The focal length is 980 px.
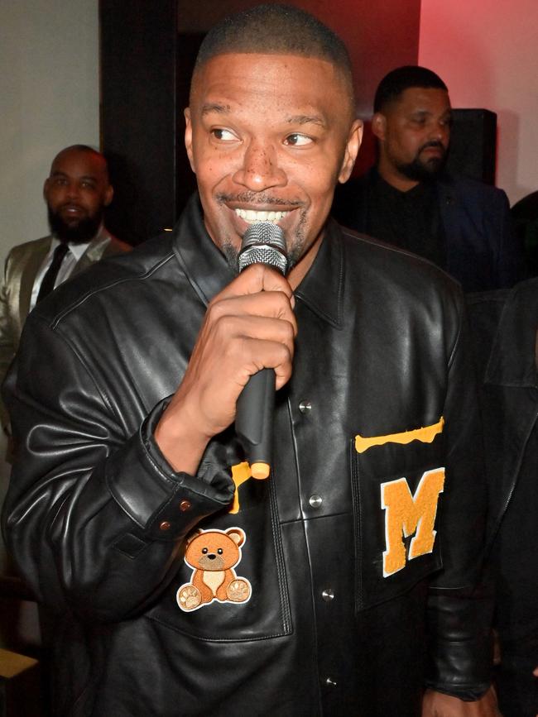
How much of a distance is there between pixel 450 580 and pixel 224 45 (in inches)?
39.2

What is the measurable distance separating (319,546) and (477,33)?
5371 millimetres

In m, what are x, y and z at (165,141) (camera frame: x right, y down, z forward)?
(-0.43, -0.91, 4.12)

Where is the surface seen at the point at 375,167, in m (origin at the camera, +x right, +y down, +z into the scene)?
(0.45, -0.81, 4.16)

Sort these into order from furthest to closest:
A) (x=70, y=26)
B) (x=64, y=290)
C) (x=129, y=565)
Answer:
(x=70, y=26), (x=64, y=290), (x=129, y=565)

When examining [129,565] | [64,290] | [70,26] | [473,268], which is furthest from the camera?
[70,26]

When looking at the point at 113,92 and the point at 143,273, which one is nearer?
the point at 143,273

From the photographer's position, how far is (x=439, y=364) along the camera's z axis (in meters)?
1.69

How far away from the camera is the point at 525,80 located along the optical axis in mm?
6055

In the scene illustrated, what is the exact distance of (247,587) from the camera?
1.46 meters

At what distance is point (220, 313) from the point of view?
45.7 inches

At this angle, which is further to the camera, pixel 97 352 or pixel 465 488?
pixel 465 488

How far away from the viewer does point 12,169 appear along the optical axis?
5.29 m

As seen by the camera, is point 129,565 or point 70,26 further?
point 70,26

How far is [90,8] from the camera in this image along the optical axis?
5.02 metres

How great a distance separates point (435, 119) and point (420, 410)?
2786 mm

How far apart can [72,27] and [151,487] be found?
14.2ft

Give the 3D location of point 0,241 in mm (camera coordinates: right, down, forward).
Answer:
(-1476, -641, 5410)

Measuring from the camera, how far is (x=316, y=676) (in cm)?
149

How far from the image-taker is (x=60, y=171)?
4.46m

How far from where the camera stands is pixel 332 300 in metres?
1.64

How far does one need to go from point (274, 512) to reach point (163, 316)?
347mm

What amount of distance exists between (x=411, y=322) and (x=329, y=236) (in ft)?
0.67
